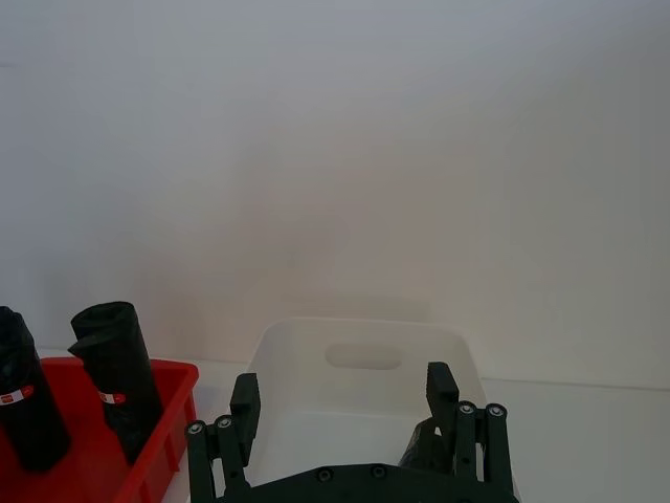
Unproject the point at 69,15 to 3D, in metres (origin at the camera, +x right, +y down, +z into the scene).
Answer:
(-0.247, -0.222, 0.382)

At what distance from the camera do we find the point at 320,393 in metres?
0.44

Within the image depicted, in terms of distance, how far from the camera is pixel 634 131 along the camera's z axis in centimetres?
37.0

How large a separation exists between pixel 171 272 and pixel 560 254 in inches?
17.06

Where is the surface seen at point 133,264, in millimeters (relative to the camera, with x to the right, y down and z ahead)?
(-237, 15, 488)

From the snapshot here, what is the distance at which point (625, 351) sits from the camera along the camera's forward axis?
0.47 meters

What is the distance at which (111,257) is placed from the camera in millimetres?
486

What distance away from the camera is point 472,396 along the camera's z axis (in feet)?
1.09

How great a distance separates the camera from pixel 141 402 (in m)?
0.36

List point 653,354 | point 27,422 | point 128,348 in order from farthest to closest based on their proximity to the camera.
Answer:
1. point 653,354
2. point 27,422
3. point 128,348

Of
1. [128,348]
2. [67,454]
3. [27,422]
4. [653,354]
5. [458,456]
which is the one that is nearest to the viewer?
[458,456]

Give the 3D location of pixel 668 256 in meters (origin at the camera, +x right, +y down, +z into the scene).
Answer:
(0.340, 0.004, 0.414)

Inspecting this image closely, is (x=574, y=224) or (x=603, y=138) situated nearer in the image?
(x=603, y=138)

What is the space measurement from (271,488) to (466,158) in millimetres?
358

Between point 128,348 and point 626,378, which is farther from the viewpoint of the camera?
point 626,378

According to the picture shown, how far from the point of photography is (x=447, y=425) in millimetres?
141

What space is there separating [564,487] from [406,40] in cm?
42.4

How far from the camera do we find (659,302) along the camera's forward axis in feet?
1.43

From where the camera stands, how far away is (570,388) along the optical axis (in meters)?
0.48

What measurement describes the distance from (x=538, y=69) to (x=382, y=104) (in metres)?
0.14

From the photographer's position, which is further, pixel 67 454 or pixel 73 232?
pixel 73 232

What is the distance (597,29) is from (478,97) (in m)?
0.10

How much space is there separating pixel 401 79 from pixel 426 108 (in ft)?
0.12
